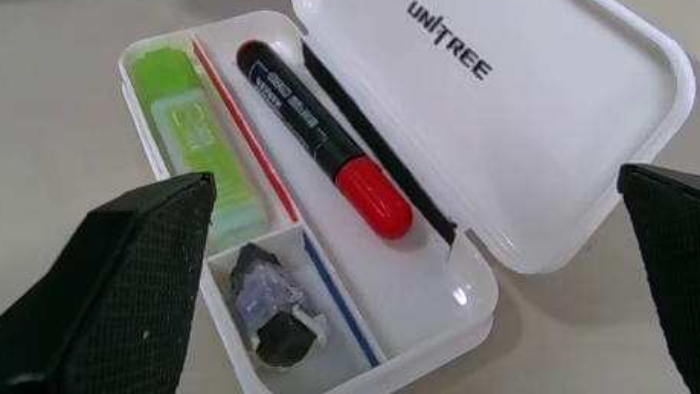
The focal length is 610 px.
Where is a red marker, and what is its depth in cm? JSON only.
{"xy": [351, 168], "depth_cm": 23.3}
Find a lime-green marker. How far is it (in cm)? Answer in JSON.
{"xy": [168, 84], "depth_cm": 26.6}
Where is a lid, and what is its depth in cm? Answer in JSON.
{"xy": [510, 81], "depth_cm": 20.8}
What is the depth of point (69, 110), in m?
0.276
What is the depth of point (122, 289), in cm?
6.7
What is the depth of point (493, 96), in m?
0.213
